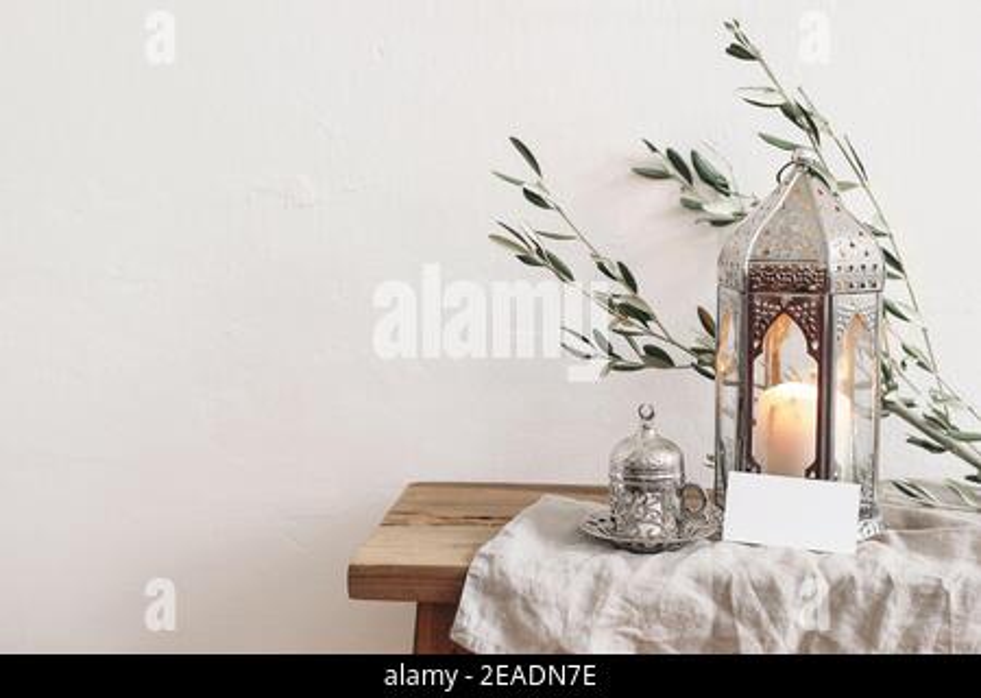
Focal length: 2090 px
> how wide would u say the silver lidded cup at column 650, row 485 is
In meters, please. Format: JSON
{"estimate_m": 0.06}
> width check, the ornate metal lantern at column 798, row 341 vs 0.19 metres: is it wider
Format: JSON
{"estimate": false}
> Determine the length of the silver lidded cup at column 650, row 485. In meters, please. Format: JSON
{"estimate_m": 0.09}
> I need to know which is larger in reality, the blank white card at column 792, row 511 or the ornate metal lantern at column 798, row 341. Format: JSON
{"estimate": "ornate metal lantern"}
